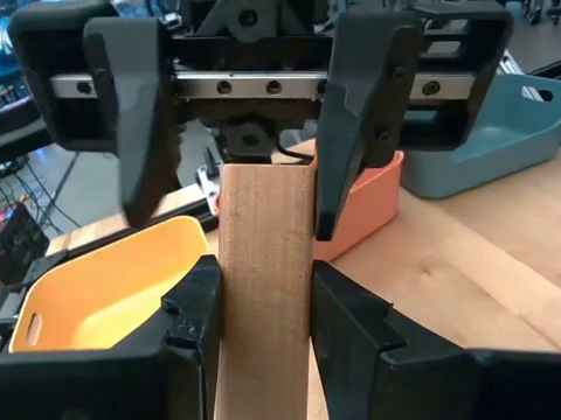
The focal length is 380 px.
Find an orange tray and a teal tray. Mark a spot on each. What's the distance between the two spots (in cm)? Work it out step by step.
Orange tray: pixel (369, 210), depth: about 41.4 cm
Teal tray: pixel (520, 124), depth: about 50.3 cm
Offset in the image plane: about 26.3 cm
Depth offset = 50.3 - 41.4 = 8.9 cm
Distance = sqrt(offset in the image plane^2 + depth offset^2) = sqrt(26.3^2 + 8.9^2) = 27.8 cm
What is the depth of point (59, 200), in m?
3.278
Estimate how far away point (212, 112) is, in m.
0.171
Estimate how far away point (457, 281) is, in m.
0.351
